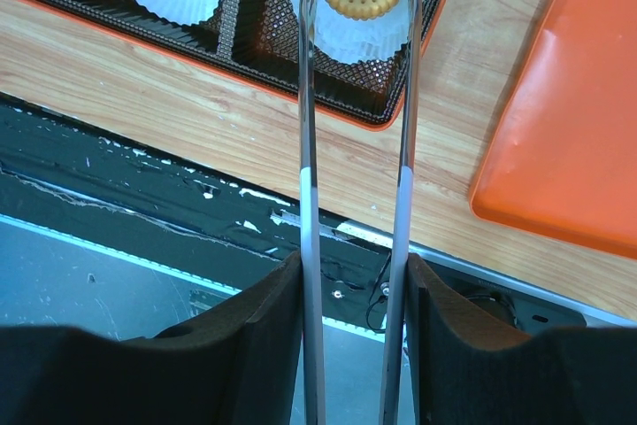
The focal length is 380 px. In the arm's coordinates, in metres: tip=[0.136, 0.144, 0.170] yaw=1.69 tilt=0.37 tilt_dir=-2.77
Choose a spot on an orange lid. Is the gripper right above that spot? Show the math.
Orange lid: pixel (619, 133)
Going straight down, the gripper lands at: (384, 134)
Offset right in the image ≈ 0.168 m
Offset up in the image ≈ 0.007 m
Image right, in the arm's axes = (cos(yaw), sin(yaw)) = (cos(1.69), sin(1.69)) = (-0.119, 0.993)
Image up, in the arm's axes = (-sin(yaw), cos(yaw)) = (-0.993, -0.119)
Move = offset right × image right + offset up × image up = 0.168 × (-0.119, 0.993) + 0.007 × (-0.993, -0.119) = (-0.027, 0.166) m
New position = tip + move = (0.136, 0.144) + (-0.027, 0.166) = (0.109, 0.310) m
Distance to move = √((-0.027)² + 0.166²) = 0.168 m
Lined up (within 0.02 m)? 0.168 ≥ 0.02, so no
